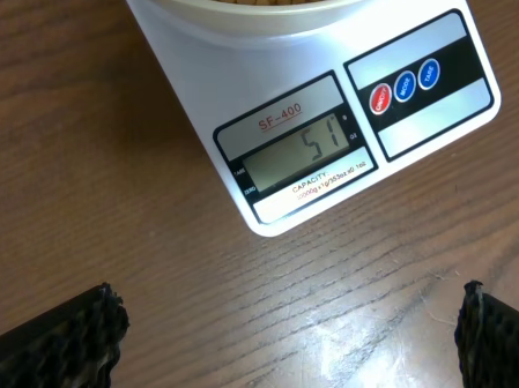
check: width of the display < 2 inches?
1. Yes 2. No
-> 1. Yes
The display length?
1. 1.0 inches 2. 2.0 inches 3. 8.6 inches 4. 4.2 inches
-> 2. 2.0 inches
dist the display @ <318, 141> to the scale @ <320, 106>? [inches]
-> 0.7 inches
